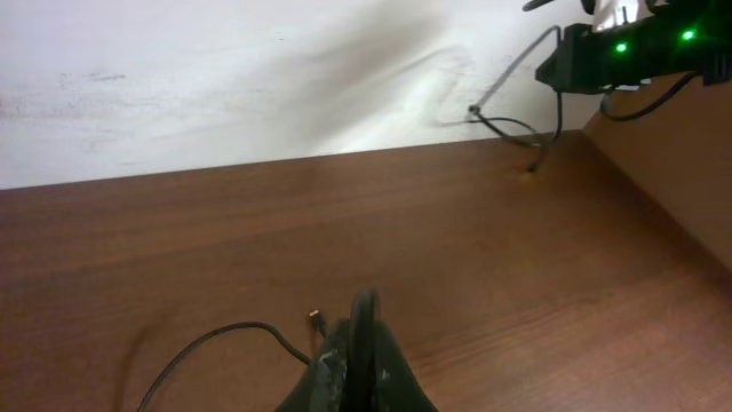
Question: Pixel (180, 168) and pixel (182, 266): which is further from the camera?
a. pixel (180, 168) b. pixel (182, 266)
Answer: a

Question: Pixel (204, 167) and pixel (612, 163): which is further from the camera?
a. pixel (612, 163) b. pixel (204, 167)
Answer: a

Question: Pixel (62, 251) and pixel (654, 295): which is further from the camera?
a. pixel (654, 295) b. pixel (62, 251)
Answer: a

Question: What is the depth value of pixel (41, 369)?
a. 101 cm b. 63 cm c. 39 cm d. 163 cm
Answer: c

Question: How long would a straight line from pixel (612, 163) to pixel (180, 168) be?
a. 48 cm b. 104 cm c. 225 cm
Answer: b

